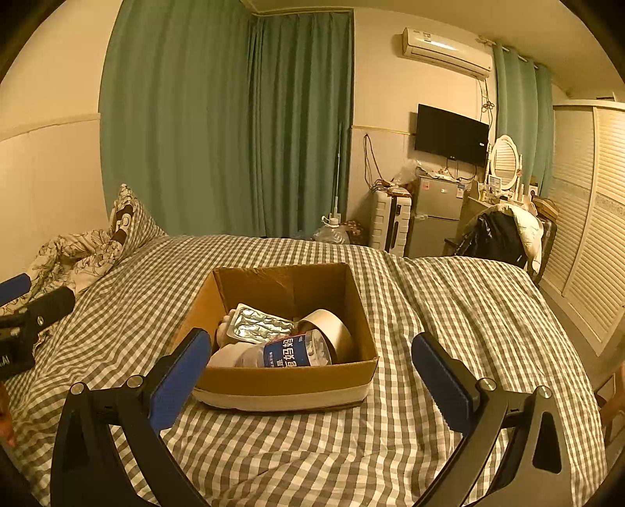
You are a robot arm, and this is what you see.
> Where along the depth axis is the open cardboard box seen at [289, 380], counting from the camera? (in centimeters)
21.6
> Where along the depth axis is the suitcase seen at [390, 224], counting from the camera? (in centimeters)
170.6
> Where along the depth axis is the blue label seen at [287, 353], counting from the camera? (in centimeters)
24.4
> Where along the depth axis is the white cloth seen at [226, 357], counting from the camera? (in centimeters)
27.4
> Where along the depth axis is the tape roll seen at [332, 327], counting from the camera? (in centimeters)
29.4
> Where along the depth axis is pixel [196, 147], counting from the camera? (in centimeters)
128.1
